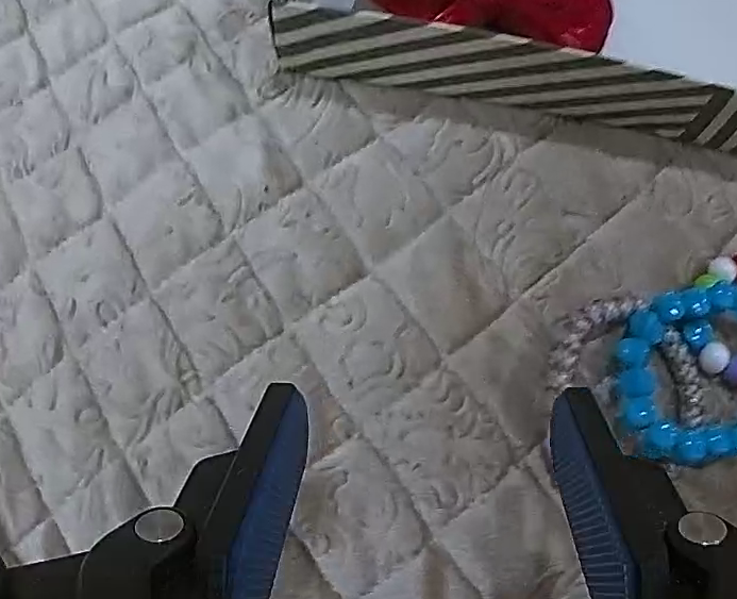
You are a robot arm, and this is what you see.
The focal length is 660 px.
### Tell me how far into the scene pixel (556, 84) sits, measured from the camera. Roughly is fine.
8in.

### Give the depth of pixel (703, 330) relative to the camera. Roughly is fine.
7in.

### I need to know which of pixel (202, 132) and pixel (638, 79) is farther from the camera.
Pixel (202, 132).

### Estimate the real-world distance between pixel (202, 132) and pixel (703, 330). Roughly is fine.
7in.

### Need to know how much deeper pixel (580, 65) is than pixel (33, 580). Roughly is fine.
4in.

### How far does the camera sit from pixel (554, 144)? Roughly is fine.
8in.

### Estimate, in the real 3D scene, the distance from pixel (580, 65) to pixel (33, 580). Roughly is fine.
8in.

